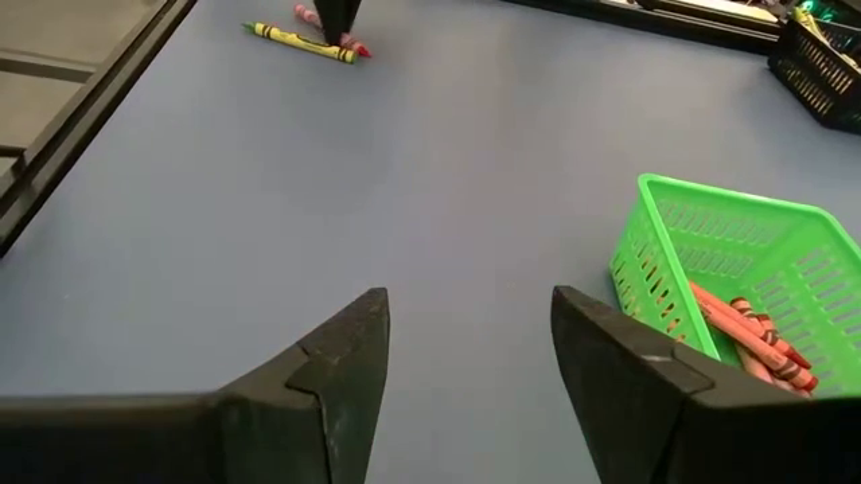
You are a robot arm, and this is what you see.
**In this image, would the red crayon seen at (x=312, y=19) be right or left of the green tray seen at (x=763, y=249)?
(1) left
(2) right**
(1) left

**If the robot picked up the green tray seen at (x=763, y=249) and carried it over to the red crayon seen at (x=312, y=19), would it move up or down in the image?
(1) down
(2) up**
(2) up

**would the green tray seen at (x=763, y=249) travel farther from the camera or closer to it on its way to the red crayon seen at (x=312, y=19)?
(1) closer
(2) farther**
(2) farther

